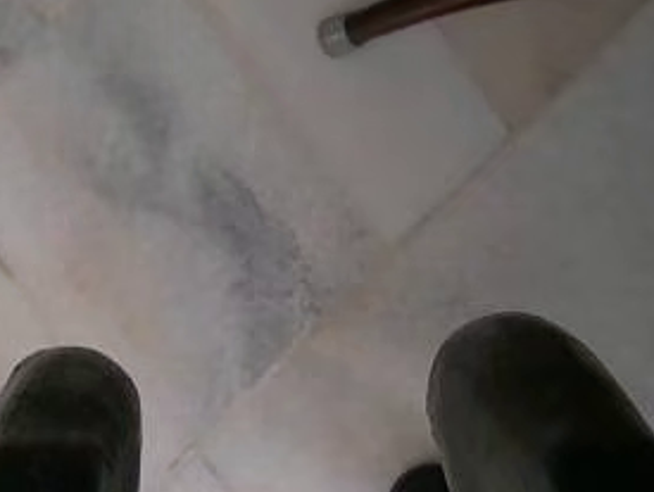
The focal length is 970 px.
Please report the distance between the lens and the tiled floor seen at (172, 174).
1: 68.1 cm
2: 38.9 cm
1
Please report the distance between the lens and pixel (629, 117).
1: 145.0 cm
2: 15.2 cm
3: 68.4 cm
4: 32.3 cm
3
Please report the distance between the lens and pixel (143, 3).
1: 16.9 cm
2: 34.2 cm
3: 69.5 cm
4: 141.1 cm
3
